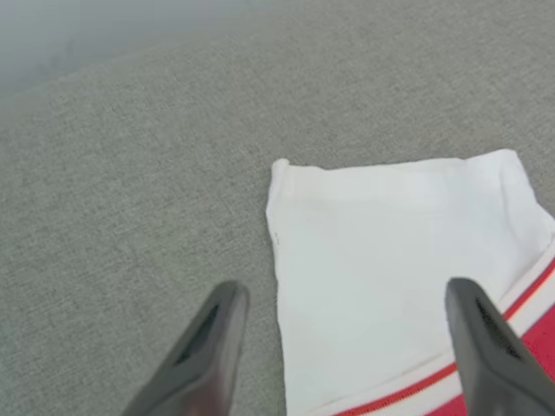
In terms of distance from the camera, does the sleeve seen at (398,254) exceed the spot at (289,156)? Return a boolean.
False
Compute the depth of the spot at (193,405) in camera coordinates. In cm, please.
7.6 cm
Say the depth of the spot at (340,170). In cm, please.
23.1 cm
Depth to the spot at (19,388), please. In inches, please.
7.4 in
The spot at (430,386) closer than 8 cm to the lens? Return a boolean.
False
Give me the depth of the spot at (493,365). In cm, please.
7.6 cm
